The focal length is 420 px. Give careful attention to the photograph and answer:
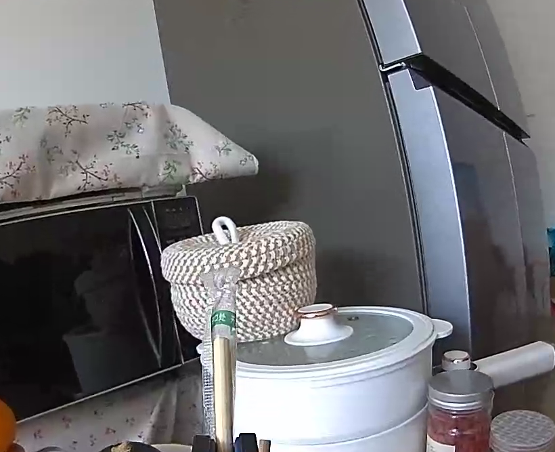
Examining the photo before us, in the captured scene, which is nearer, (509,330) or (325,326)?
(325,326)

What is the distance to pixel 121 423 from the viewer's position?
50.5 cm

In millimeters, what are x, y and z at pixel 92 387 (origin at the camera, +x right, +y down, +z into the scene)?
(-236, 198, 463)

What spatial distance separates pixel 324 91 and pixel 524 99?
7.721ft

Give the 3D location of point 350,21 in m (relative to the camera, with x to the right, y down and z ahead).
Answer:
(0.120, -0.328, 0.596)

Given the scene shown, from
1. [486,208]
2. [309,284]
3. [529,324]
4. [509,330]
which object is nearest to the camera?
[309,284]

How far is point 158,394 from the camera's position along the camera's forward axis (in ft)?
1.821

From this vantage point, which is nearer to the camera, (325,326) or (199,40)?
(325,326)

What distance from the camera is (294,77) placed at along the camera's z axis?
0.687 m

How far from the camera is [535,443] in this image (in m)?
0.232

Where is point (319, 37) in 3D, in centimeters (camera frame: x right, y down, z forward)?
(7.4, -31.6, 64.1)

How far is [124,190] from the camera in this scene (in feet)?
1.772

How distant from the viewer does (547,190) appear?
2255 mm

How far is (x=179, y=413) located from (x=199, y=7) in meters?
0.827

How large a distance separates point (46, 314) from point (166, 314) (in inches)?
6.69

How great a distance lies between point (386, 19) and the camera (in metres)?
0.554

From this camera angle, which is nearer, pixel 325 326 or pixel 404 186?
pixel 325 326

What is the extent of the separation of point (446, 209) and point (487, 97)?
0.393 meters

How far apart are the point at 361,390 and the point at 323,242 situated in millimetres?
400

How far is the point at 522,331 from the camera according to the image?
0.762 m

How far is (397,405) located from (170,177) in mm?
408

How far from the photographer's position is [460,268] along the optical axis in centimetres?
52.0

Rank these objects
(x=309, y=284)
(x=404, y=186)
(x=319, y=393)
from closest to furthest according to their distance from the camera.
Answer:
1. (x=319, y=393)
2. (x=309, y=284)
3. (x=404, y=186)
